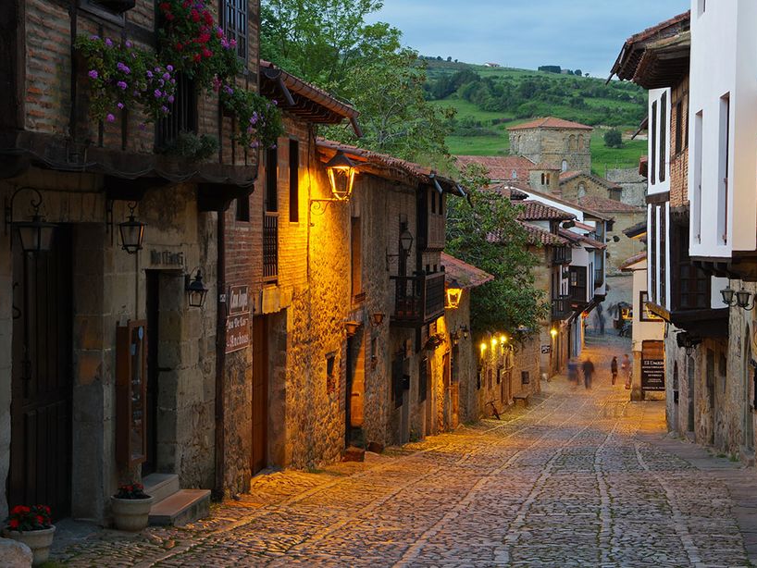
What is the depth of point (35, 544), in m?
8.500
